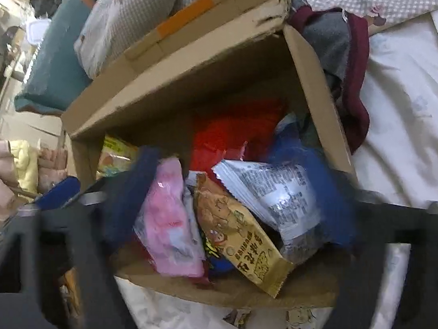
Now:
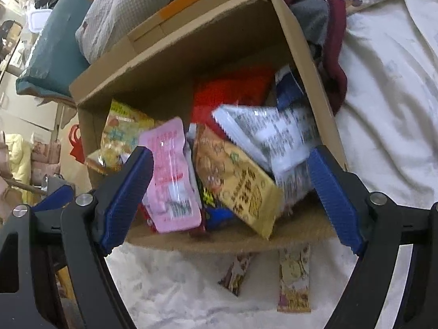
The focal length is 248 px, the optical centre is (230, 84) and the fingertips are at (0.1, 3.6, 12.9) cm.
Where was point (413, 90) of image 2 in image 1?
out of view
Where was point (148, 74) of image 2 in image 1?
[144, 109]
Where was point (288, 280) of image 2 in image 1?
[295, 322]
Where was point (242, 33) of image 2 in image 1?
[248, 68]
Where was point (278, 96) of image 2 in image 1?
[289, 148]
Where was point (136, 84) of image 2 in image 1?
[131, 119]
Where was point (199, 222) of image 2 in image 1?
[202, 273]
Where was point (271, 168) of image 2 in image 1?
[280, 234]
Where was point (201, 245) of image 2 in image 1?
[204, 293]
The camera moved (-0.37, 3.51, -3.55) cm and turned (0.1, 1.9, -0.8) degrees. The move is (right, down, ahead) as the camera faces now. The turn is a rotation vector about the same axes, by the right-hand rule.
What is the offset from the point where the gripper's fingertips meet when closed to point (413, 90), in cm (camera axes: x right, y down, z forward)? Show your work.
Same point in image 1: out of view, so can't triangulate
Depth ≈ 18.2 cm
Right of the camera ≈ 16.9 cm
Down from the camera ≈ 0.6 cm
From the fingertips = (right, down, depth) − fingertips = (16.9, 0.6, 18.2) − (0.1, 3.6, 12.9) = (16.8, -3.0, 5.3) cm
Would the fingertips close on that exact spot? no
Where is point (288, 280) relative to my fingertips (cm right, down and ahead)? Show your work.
Same point in image 1: (295, 322)
Lens distortion: too large to triangulate
Depth ≈ 18.6 cm
Right of the camera ≈ 5.8 cm
Down from the camera ≈ 19.6 cm
From the fingertips = (right, down, depth) − fingertips = (5.8, 19.6, 18.6) − (0.1, 3.6, 12.9) = (5.7, 16.0, 5.7) cm
Would the fingertips close on that exact spot? no
